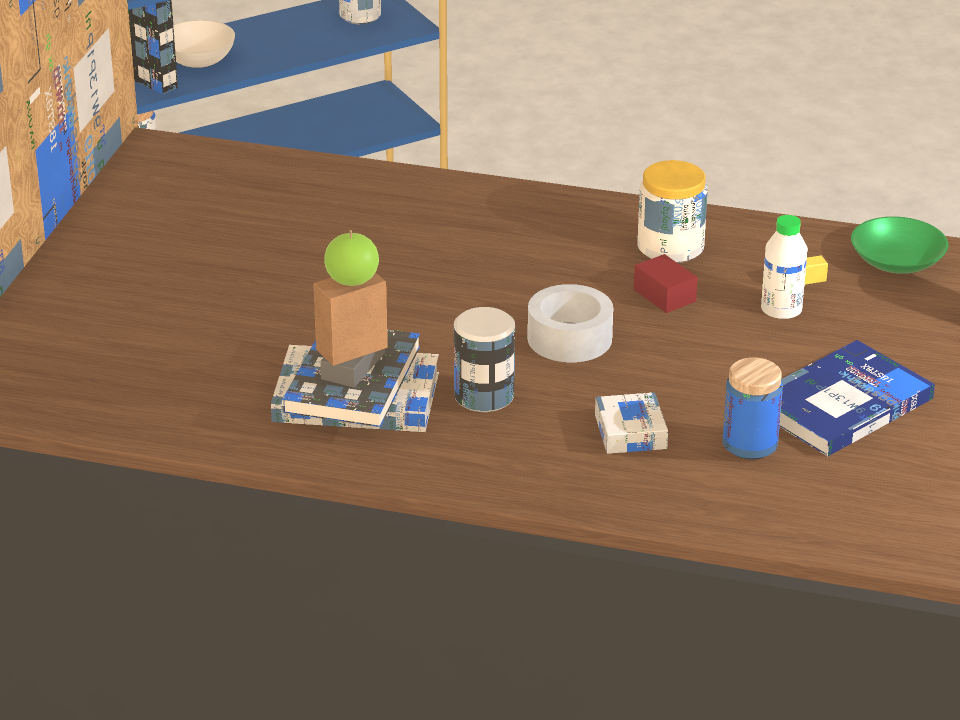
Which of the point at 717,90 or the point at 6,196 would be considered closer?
the point at 6,196

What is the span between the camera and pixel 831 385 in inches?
120.24

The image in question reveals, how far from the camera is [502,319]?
301.3 centimetres

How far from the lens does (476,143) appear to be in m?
5.003

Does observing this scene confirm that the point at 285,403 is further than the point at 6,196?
No

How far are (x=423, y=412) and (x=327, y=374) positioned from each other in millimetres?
125

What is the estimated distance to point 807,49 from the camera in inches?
210.54

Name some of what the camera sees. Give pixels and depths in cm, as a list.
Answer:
- jar (672, 210): 327.7 cm

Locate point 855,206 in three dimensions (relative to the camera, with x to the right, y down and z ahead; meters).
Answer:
(0.720, -0.294, 4.799)

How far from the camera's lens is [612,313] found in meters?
3.141

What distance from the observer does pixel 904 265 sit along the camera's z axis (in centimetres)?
326.7

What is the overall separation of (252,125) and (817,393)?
185.0cm

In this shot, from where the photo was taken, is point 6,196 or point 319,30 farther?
point 319,30

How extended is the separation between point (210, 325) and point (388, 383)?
1.022ft

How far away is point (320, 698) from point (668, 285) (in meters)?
0.741

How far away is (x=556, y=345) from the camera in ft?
10.246

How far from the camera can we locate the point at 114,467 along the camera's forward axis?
2.750m

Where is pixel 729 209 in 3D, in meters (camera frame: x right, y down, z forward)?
(0.344, -0.207, 3.446)
